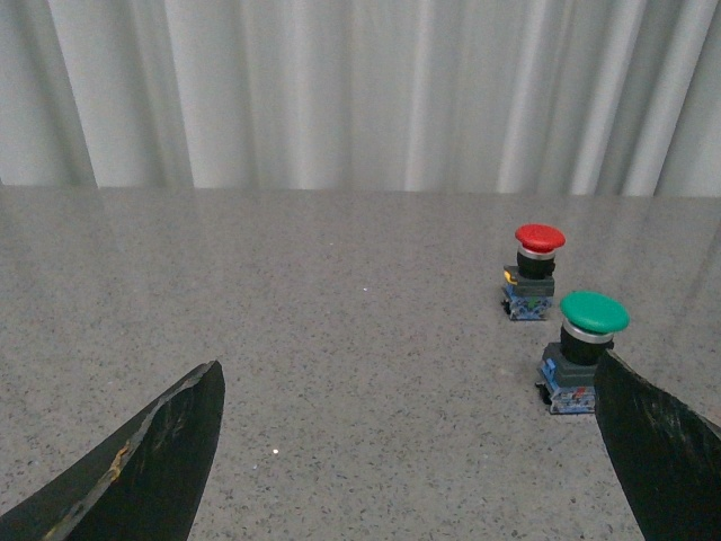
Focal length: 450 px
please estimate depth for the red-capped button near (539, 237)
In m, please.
Approx. 0.353 m
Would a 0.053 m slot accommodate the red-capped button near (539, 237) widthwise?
Yes
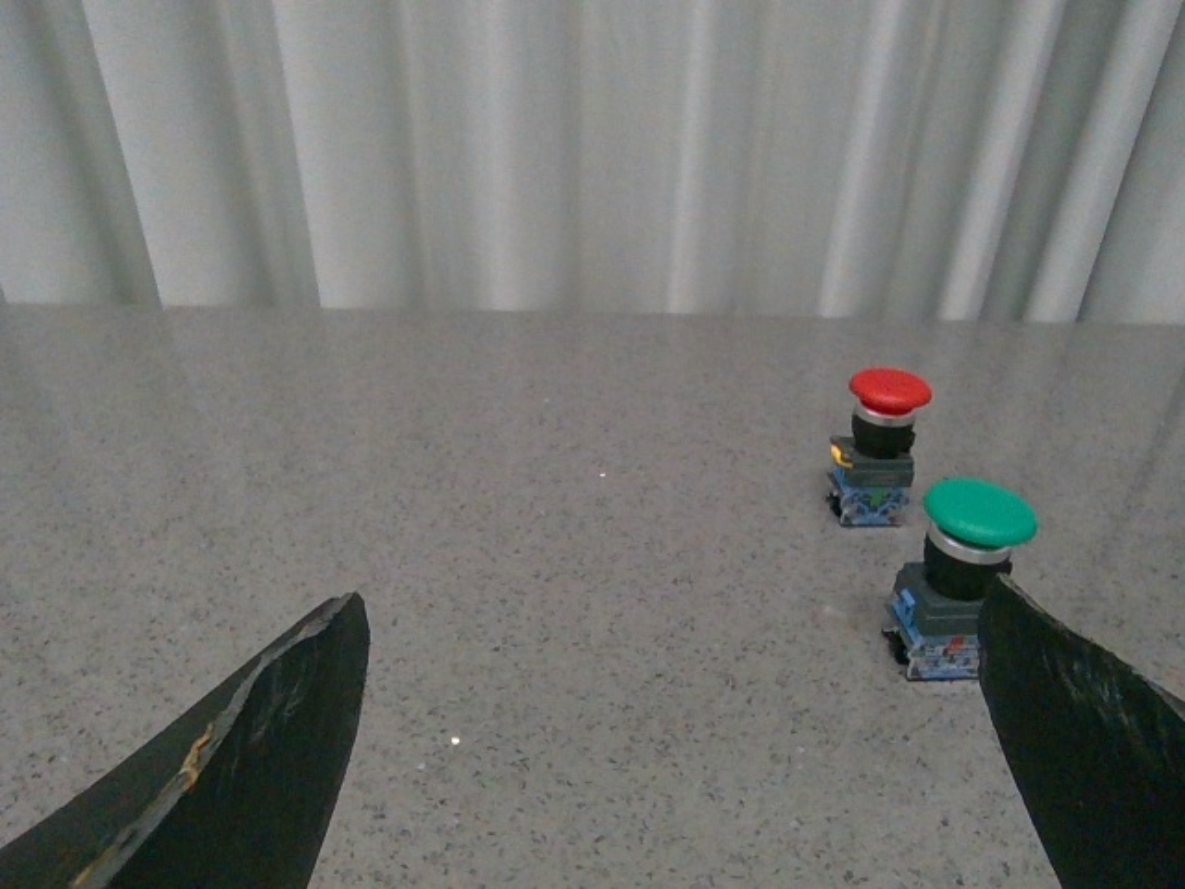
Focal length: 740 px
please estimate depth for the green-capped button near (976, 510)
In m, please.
Approx. 0.263 m
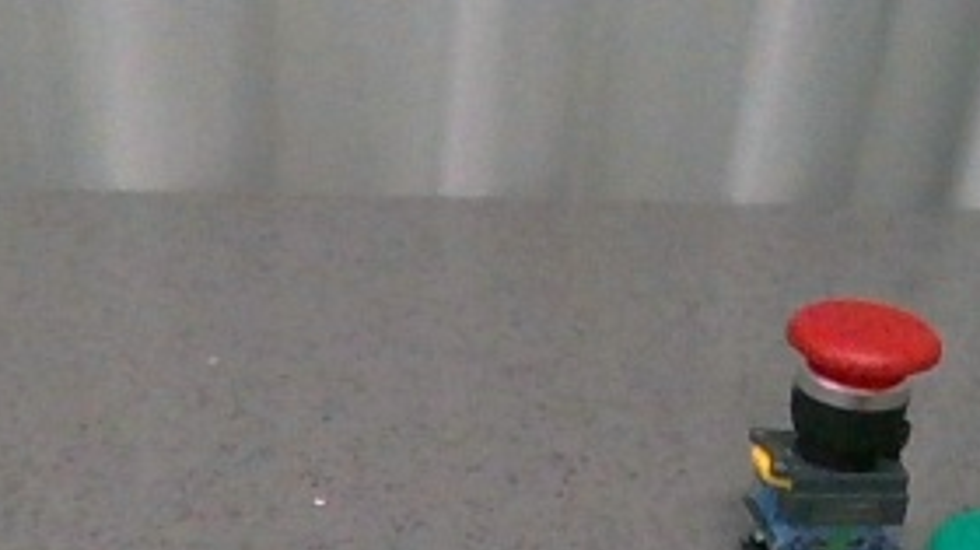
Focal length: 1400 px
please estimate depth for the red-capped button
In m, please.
Approx. 0.352 m
